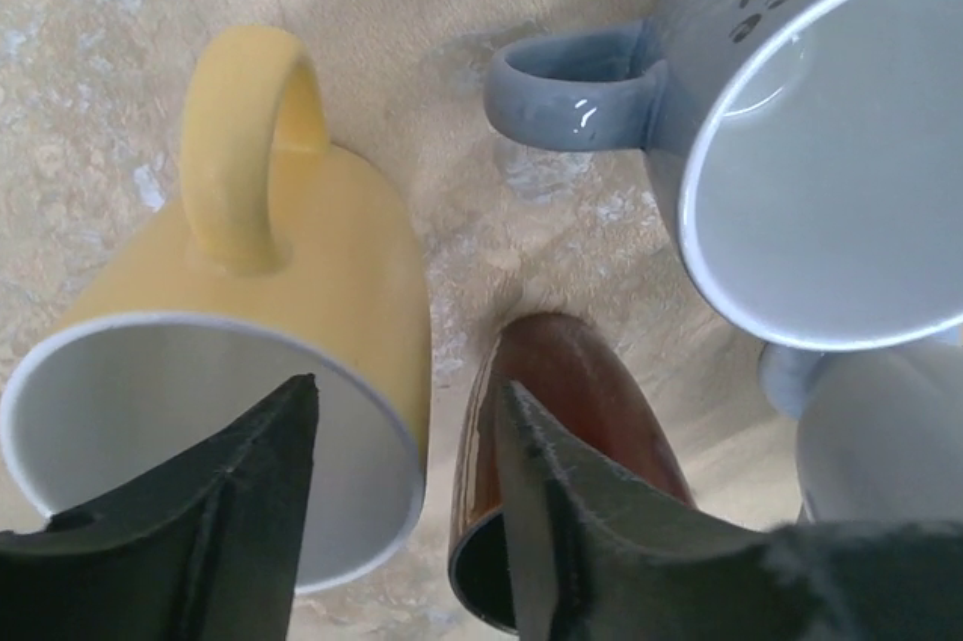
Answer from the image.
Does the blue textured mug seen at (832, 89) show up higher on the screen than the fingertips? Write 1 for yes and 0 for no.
1.

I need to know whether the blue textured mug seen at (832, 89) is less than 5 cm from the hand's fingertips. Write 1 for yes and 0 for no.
0

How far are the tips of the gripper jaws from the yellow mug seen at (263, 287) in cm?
Roughly 5.1 cm.

